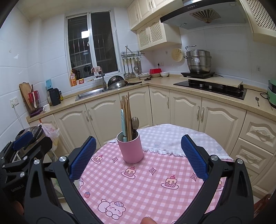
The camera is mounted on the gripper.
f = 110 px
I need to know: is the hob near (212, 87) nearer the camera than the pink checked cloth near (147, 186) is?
No.

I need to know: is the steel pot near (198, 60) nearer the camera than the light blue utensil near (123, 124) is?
No.

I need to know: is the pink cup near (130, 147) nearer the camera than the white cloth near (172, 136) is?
Yes.

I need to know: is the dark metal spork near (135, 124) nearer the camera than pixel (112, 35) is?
Yes.

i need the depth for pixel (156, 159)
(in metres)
0.361 metres.

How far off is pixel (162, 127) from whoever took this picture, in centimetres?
55.4 centimetres.

